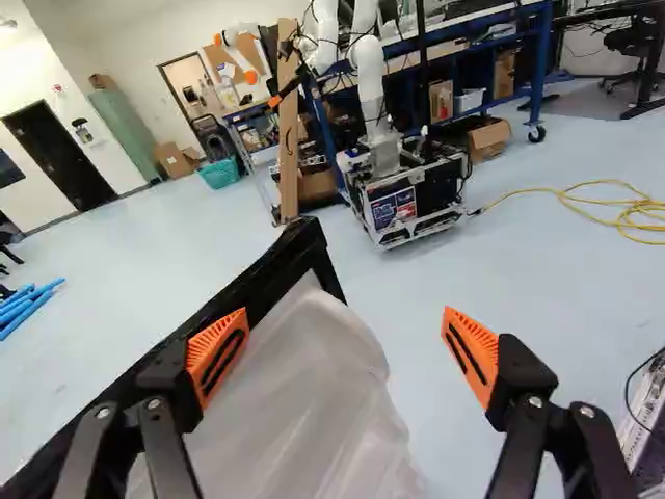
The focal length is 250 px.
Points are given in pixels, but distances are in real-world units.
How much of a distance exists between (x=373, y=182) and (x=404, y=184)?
16.8 centimetres

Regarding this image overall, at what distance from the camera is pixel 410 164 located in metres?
1.371

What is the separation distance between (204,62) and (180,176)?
88.07 inches

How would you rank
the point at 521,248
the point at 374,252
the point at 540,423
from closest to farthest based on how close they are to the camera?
the point at 540,423 → the point at 521,248 → the point at 374,252

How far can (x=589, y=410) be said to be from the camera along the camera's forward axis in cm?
9.8

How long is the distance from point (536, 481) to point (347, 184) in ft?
5.158

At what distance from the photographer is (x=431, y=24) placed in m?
1.645

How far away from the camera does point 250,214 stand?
255.0 cm

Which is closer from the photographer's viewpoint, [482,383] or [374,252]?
[482,383]

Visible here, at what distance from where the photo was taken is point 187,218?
297.7 centimetres

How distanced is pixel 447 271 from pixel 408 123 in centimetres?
142.5

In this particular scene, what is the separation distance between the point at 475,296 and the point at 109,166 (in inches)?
258.32

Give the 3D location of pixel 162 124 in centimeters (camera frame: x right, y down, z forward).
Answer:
(-374.0, -281.3, 508.4)

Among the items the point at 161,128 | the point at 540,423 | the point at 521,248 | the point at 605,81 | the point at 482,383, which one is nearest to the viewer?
the point at 540,423

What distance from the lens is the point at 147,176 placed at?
502.4 centimetres

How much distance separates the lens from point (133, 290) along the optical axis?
1.935m

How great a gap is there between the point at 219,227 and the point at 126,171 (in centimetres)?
408.2

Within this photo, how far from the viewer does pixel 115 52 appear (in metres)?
4.327

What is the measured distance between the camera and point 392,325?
109.9cm

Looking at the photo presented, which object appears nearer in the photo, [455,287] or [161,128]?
[455,287]

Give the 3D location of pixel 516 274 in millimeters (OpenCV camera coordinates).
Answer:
(806, 71, 1143)

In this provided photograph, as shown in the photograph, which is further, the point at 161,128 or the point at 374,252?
the point at 161,128

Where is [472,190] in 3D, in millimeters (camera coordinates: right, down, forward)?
(946, -503, 1808)
